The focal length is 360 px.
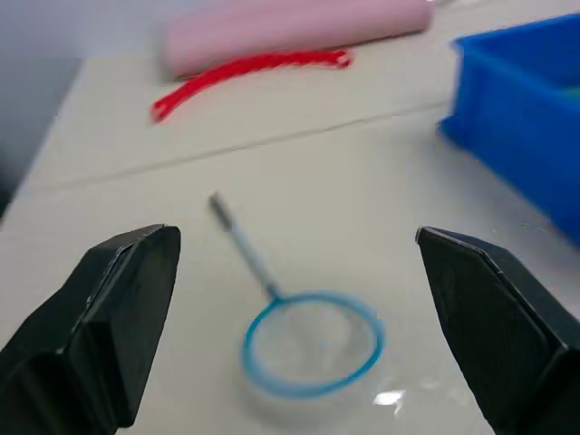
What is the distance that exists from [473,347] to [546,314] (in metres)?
0.018

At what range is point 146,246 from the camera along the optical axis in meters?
0.076

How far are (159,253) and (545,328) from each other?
0.255ft

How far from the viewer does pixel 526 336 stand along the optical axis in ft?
0.198

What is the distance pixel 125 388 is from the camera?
6.5 cm

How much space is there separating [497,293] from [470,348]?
15mm

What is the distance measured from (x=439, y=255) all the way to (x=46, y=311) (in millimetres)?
84

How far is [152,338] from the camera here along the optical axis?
0.255ft

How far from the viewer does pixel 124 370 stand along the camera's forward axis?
0.064 meters

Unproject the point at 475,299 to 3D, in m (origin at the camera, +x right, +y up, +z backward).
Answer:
(0.039, -0.017, -0.073)

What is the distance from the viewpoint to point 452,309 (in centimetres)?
8.2

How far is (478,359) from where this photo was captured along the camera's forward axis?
7.2 cm

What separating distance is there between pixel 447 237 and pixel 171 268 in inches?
2.79

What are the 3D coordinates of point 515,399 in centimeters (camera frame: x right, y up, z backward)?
(4.1, -3.3, -6.3)

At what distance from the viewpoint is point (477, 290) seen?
7.2 cm

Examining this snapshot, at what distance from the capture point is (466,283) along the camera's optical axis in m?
0.076

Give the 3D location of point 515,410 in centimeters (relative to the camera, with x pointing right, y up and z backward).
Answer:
(4.1, -3.5, -6.3)
